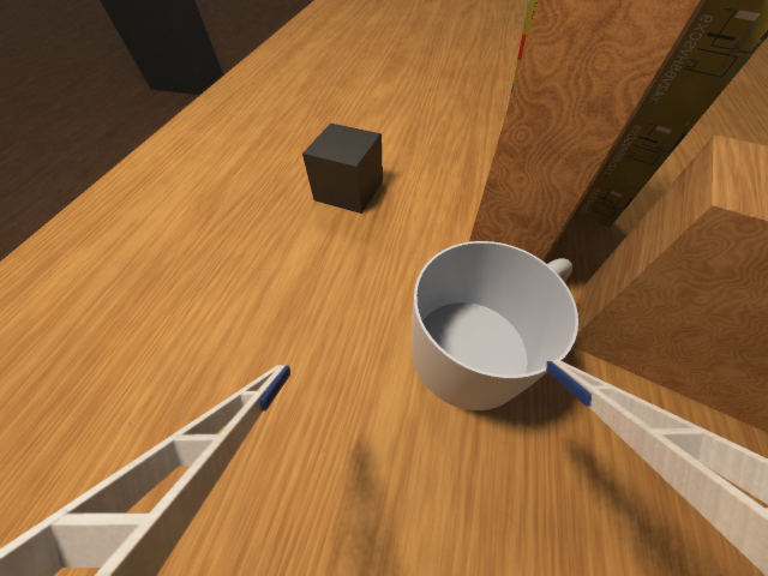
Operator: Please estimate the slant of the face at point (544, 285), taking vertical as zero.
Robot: 1 degree.
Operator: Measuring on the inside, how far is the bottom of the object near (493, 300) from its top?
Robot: 6.4 cm.
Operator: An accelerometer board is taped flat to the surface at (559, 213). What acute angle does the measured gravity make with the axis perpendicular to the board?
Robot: 90 degrees.
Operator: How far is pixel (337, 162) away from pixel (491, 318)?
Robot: 17.5 cm.
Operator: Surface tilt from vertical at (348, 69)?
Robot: 90 degrees.
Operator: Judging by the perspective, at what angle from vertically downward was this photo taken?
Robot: 35 degrees.
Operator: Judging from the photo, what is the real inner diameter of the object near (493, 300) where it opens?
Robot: 8.1 cm.
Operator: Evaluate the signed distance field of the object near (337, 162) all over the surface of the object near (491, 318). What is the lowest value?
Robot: 11.9 cm.
